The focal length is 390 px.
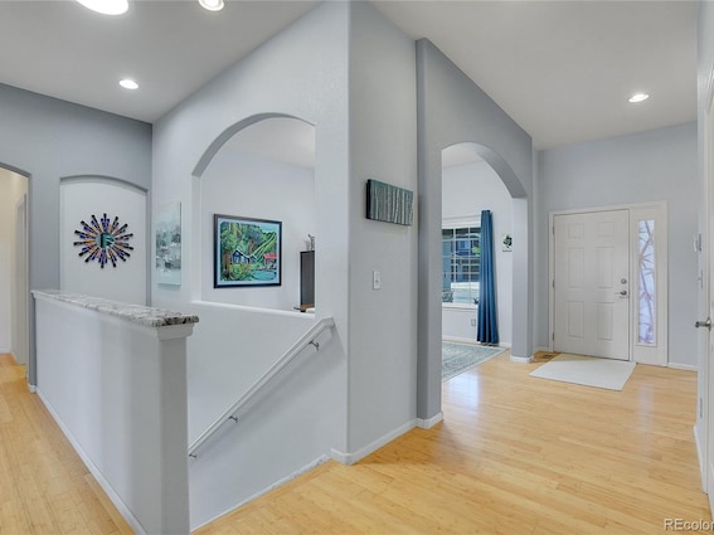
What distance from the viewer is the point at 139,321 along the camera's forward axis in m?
1.60

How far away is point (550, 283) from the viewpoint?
226 inches

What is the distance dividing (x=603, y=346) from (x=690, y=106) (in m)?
3.03

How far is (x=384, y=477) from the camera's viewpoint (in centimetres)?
228

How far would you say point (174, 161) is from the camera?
431cm

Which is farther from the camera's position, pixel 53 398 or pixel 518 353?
pixel 518 353

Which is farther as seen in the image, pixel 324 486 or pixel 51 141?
pixel 51 141

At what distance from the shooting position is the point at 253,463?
3.13m

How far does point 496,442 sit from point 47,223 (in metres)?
4.69

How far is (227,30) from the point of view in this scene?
293cm

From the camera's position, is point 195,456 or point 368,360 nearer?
point 368,360

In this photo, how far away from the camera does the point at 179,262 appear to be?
4.19 m

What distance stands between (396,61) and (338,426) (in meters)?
2.60

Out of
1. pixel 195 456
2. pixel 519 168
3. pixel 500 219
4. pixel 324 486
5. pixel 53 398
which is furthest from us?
pixel 500 219

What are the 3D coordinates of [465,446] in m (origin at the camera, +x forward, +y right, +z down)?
(2.71, 0.75, 1.24)

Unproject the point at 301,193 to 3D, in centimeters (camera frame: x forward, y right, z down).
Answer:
(671, -98, -130)

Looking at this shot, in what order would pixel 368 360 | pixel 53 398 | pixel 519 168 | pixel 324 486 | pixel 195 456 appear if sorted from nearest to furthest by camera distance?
1. pixel 324 486
2. pixel 368 360
3. pixel 53 398
4. pixel 195 456
5. pixel 519 168

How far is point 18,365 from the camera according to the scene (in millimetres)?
4795

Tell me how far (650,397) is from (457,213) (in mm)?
3687

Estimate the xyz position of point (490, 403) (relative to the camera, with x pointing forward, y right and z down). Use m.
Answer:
(3.59, 1.22, 1.25)

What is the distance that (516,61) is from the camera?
3422 millimetres

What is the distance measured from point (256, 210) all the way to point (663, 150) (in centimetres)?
550

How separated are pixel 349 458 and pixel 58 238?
3.82 m
